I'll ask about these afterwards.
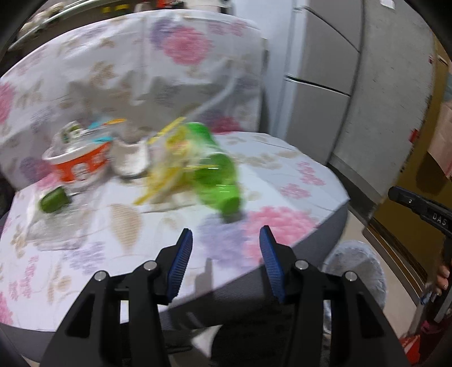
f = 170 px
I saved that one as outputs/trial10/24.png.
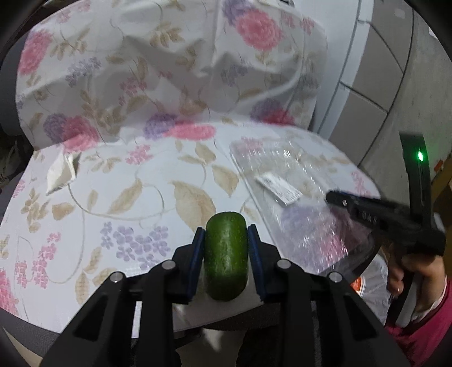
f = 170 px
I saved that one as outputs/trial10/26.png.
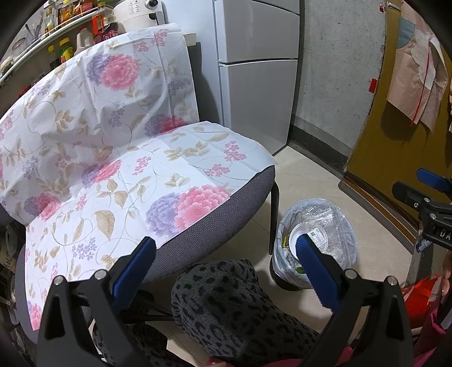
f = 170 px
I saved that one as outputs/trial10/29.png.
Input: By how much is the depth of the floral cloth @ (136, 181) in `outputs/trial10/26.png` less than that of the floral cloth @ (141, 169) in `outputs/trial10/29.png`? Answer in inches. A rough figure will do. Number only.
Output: 7
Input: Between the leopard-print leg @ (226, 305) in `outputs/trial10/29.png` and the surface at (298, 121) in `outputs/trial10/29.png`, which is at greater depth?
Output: surface at (298, 121) in `outputs/trial10/29.png`
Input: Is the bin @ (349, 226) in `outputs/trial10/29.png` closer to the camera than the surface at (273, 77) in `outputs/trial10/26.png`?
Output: Nope.
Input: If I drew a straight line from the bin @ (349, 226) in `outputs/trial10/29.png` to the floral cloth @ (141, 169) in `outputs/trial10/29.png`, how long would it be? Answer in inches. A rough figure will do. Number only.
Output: 24
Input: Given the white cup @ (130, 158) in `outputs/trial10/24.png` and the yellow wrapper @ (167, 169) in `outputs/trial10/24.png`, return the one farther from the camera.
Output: white cup
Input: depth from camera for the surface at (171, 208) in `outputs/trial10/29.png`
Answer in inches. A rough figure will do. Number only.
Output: 12
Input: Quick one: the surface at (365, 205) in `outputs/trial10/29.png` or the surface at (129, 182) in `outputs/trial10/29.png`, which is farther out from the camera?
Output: surface at (365, 205) in `outputs/trial10/29.png`
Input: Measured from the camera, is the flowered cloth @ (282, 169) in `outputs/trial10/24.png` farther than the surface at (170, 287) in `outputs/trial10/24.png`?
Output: Yep.
